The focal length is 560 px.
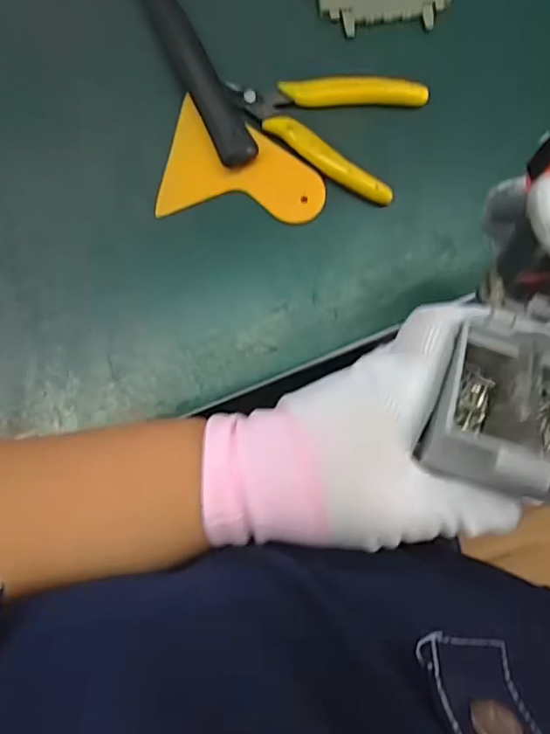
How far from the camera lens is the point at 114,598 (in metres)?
0.200

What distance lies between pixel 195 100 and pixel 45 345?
0.177 meters

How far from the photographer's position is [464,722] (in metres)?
0.152

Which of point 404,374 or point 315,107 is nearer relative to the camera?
point 404,374

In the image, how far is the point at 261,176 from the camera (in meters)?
0.349

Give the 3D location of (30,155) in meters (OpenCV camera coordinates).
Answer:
(-0.154, -0.133, 0.354)

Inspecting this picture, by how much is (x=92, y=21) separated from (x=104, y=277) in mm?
170

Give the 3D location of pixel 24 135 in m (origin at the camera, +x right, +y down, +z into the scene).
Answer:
(-0.158, -0.146, 0.354)

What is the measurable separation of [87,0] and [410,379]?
33.0 centimetres

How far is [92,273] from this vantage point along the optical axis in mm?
345

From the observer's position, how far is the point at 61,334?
0.342 meters

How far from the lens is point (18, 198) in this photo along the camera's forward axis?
35.1 centimetres

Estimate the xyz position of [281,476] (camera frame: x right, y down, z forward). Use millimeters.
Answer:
(3, 43, 222)

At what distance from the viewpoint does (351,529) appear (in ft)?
0.720

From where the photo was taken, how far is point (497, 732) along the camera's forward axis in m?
0.152

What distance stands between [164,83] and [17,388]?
21.1 cm

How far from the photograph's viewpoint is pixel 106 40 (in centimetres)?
36.0

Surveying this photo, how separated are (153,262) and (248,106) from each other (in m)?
0.115

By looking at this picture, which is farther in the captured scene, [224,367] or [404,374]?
[224,367]

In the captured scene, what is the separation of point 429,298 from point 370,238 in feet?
0.170
